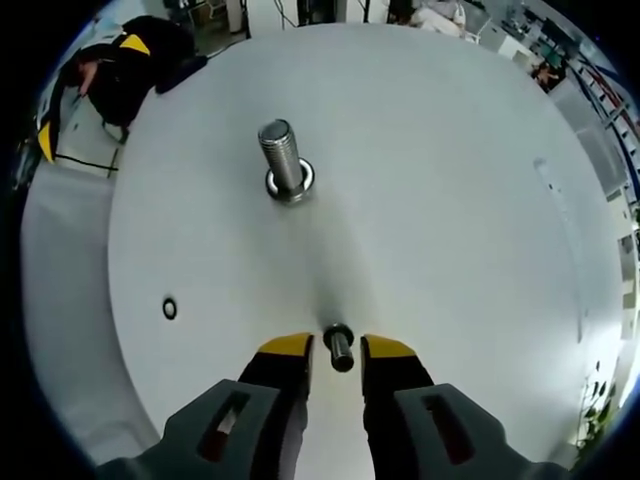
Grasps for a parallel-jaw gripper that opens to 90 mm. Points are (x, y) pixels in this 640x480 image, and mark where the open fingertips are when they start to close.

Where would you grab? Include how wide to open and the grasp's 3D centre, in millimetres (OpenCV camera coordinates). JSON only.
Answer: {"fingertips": [[254, 174], [316, 154]], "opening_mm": 41, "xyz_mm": [-26, -50, 123]}

